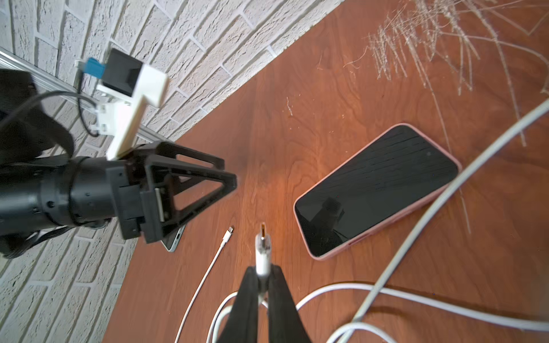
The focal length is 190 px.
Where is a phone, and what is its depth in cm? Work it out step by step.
Location: (401, 170)
Endpoints: (347, 159), (394, 221)
Apparent size = sqrt((394 - 347)**2 + (221 - 159)**2) = 78 px
Actual size ~ 7.8 cm
Distance from the camera = focal length * actual size / apparent size = 190 * 7.8 / 78 = 19.0 cm
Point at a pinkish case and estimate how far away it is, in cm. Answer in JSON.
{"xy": [433, 194], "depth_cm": 16.3}
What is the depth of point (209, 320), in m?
0.280
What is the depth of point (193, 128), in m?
0.727
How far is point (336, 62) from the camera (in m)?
0.320
